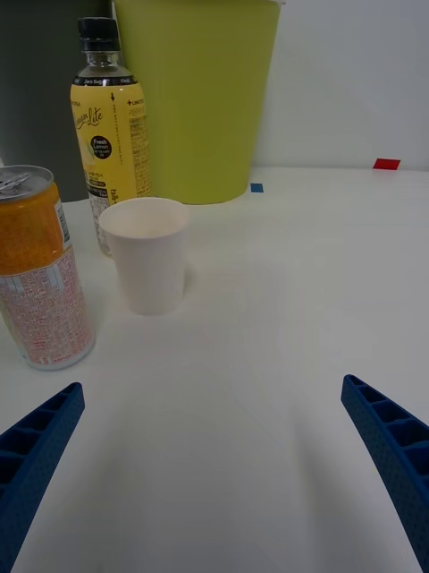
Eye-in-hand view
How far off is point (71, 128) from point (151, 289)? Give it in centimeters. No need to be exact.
28 cm
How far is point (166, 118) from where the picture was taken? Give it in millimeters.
422 mm
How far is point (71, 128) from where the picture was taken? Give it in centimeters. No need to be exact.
43 cm
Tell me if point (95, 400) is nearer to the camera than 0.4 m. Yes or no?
yes
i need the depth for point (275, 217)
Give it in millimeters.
461 mm
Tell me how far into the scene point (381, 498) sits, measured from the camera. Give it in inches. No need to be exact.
7 in
